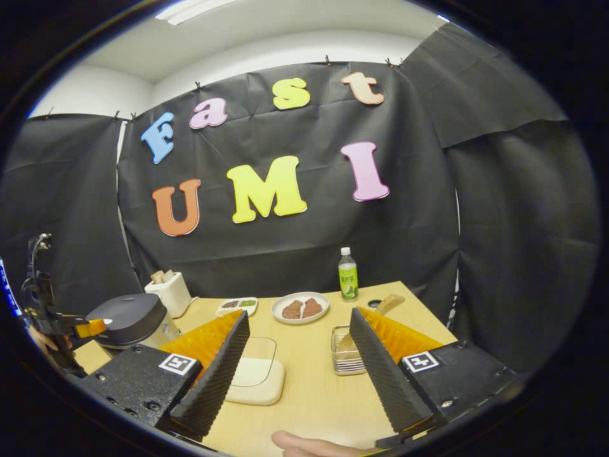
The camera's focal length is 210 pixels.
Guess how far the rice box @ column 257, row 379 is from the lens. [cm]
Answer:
The depth is 29.7 centimeters.
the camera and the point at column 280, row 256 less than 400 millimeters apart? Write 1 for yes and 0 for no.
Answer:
0
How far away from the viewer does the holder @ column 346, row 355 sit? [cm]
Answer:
That's 30.4 centimeters.
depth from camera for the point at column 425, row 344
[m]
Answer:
Estimated at 0.078 meters.
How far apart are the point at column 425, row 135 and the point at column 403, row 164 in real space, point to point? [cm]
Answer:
About 24.7 centimeters.
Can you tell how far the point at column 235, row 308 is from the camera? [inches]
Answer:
Somewhere near 28.6 inches.
